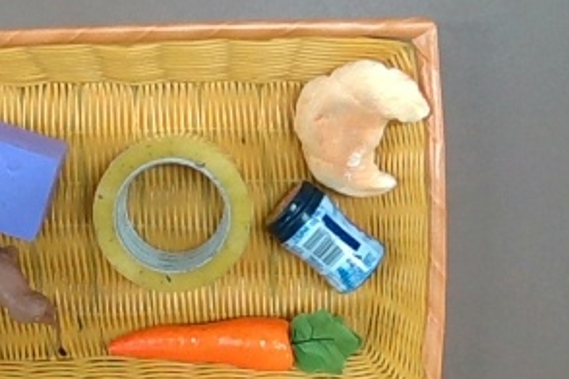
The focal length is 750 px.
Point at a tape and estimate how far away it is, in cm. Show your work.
Location: (159, 269)
Edges: (93, 213), (250, 213)
Apparent span = 250 − 93 = 157 px
True span ≈ 10.9 cm
Distance from the camera = focal length × true span / apparent span = 750 × 10.9 / 157 = 52.1 cm
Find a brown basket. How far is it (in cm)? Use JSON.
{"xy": [99, 89], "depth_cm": 54.8}
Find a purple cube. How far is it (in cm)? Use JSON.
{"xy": [10, 173], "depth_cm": 50.3}
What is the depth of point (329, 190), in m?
0.558
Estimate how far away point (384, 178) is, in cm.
52.5
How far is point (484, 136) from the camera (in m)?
0.556
